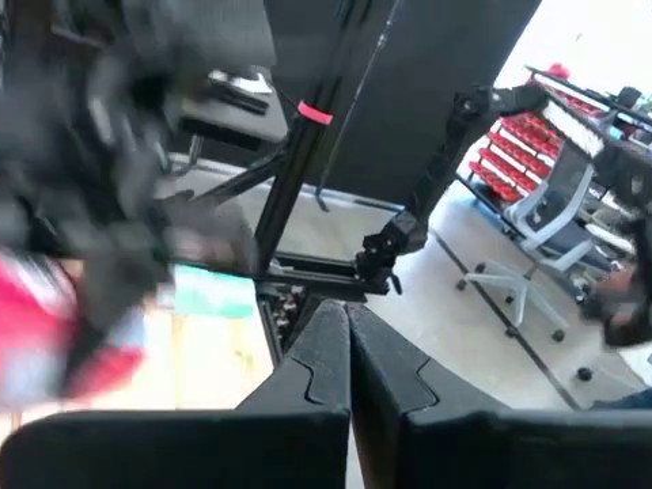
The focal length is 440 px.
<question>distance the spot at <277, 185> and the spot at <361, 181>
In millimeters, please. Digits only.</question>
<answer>2602</answer>
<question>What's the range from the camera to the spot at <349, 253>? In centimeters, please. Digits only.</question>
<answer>260</answer>
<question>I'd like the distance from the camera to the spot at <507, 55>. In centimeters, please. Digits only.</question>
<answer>297</answer>
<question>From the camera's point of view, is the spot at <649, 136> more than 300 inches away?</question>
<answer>no</answer>
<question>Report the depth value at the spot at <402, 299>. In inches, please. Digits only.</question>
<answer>94</answer>
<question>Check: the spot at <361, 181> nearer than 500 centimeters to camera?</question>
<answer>yes</answer>
